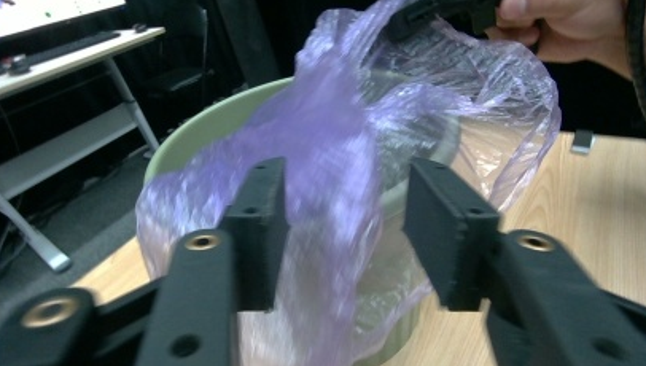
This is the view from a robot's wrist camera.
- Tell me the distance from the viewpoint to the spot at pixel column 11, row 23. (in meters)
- Approx. 1.455 meters.
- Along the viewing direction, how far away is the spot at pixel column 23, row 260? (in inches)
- Approx. 61.0 inches.
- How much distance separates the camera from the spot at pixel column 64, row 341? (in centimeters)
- Approx. 5.1 centimeters.
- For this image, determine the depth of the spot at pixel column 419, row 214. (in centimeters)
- Approx. 9.9 centimeters.
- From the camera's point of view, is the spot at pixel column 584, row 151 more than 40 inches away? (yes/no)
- No.
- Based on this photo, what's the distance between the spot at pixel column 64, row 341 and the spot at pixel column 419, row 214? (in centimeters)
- Approx. 8.3 centimeters.
